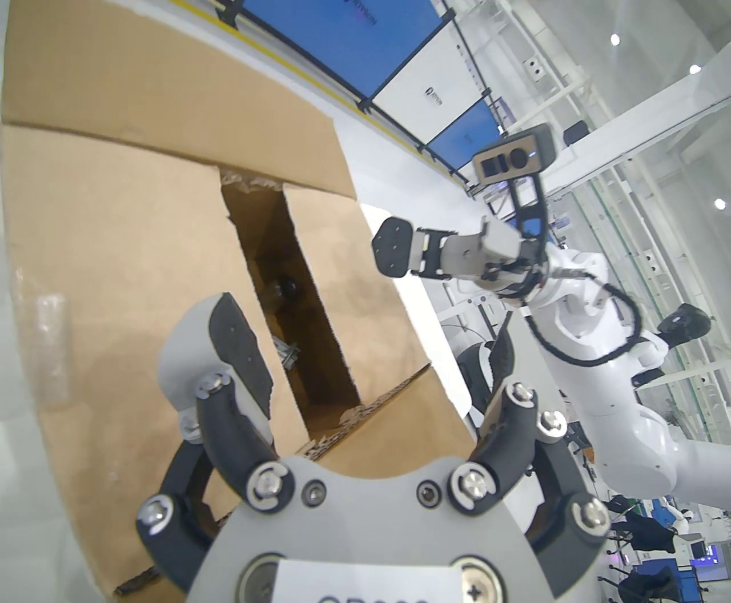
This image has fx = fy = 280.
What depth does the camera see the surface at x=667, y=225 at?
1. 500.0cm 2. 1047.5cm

1

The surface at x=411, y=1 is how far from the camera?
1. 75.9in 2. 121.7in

1

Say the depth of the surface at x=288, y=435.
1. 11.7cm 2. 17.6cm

2

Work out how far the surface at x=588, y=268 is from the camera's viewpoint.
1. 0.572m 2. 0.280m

2

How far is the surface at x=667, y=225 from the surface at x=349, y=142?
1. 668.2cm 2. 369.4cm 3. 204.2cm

1

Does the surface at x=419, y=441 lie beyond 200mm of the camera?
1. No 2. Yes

2

